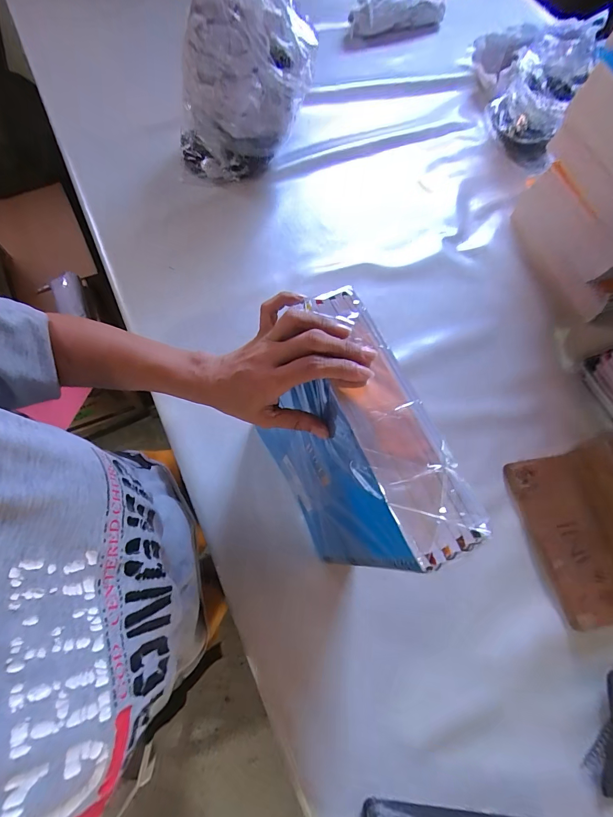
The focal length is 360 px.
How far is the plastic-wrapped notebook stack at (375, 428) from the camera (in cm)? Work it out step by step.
Edge pixels: (306, 301), (444, 564)
Physical span ≈ 29.6 cm
Span in the image = sqrt((444 - 306)^2 + (564 - 301)^2) = 297 px
Distance = focal length * physical span / span in the image = 360 * 29.6 / 297 = 35.9 cm
